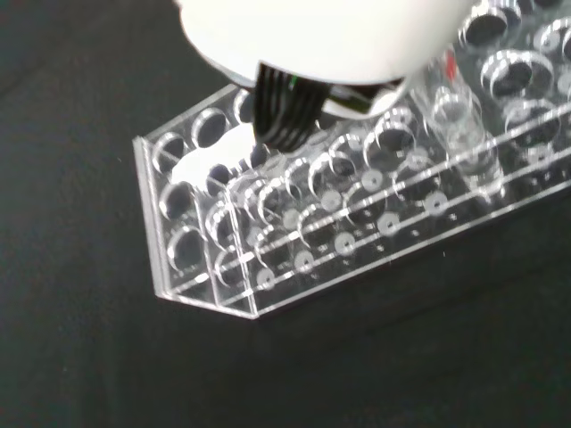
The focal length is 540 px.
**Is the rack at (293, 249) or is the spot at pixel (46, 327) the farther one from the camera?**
the spot at pixel (46, 327)

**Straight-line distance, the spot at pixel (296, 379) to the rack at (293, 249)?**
6.4 centimeters

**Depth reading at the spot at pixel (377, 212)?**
26.2 centimeters

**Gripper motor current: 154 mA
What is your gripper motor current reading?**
154 mA

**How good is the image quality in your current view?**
The picture is somewhat soft and grainy, with a bright, blown-out patch near the rack's left end.

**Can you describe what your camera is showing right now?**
I see a clear plastic rack with rows of round holes on a dark surface, with a clear tube standing in it and a white part with black cables blocking some of the view from above.

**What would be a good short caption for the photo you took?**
Clear tube rack on a dark surface

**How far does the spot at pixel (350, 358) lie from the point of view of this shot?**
25.5 centimeters

